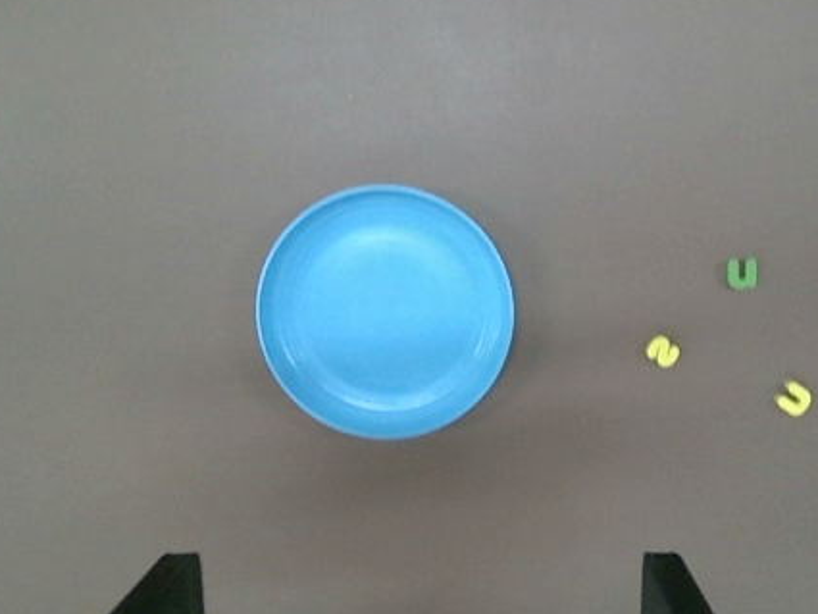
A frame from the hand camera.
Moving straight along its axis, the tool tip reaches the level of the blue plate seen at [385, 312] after 431 mm.
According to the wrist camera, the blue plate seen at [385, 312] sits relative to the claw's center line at 4 mm up.
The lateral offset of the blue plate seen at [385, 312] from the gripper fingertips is 59 mm left.
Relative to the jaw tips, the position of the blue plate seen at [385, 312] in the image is higher.
